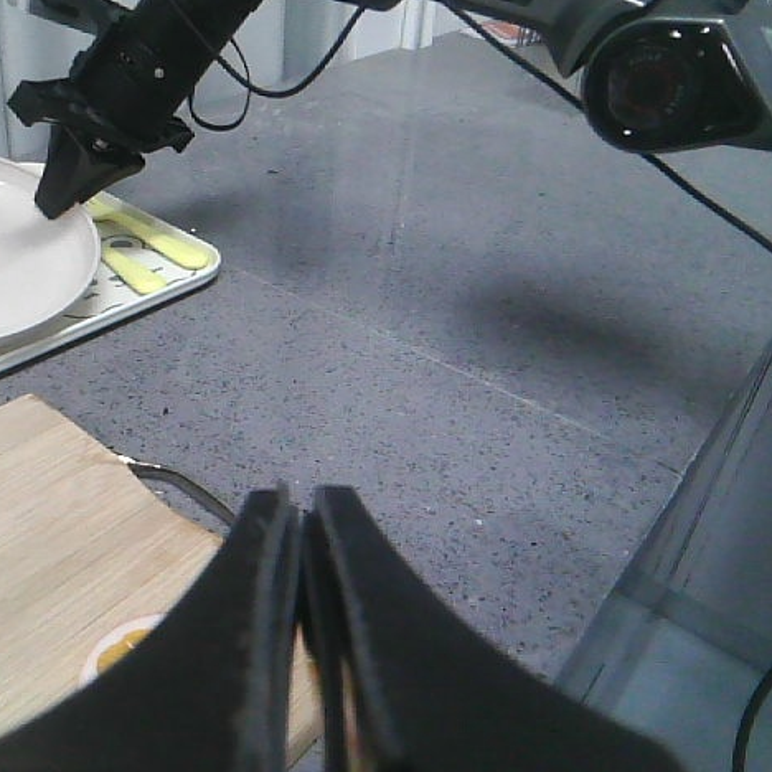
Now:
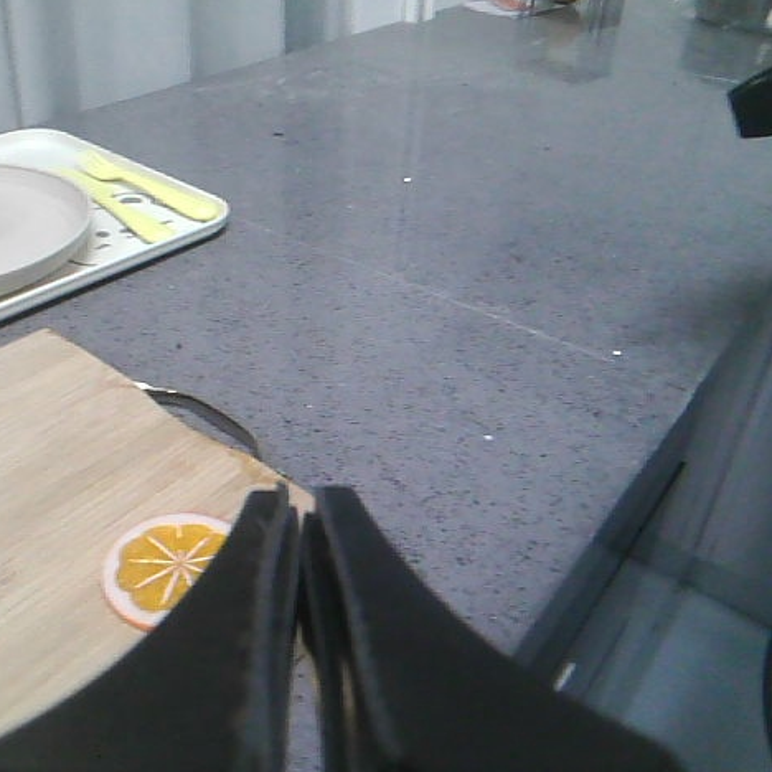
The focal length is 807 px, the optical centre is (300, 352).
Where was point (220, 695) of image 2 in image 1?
on the gripper
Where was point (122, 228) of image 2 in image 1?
[112, 275]
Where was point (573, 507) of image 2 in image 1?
[563, 605]
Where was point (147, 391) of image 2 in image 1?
[131, 467]
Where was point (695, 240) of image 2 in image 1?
[690, 301]
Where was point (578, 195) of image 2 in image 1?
[573, 248]
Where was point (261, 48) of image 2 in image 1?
[258, 74]
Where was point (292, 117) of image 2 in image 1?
[287, 153]
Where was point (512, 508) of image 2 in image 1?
[501, 606]
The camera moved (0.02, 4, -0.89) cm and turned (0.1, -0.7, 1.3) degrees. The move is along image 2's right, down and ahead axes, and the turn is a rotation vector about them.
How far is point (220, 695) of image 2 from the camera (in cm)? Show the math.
Same point in image 1: it moves with the camera, so can't triangulate
Depth ≈ 6.7 cm
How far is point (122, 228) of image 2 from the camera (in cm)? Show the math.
Same point in image 1: (112, 275)
Lens distortion: small
With the camera's turn undone = (112, 275) rotated by (-0.1, 0.7, -1.3) degrees = (121, 281)
Shift in y = 281 - 228 = 53 px
Pixels from centre = 281 - 352 = -71 px
Depth = (focal length · move down - pixels from centre · move ahead) / shift = (807 · 4 - (-71) · (-0.89)) / 53 = (3228 - 63.19) / 53 = 3164.81 / 53 = 59.7 cm
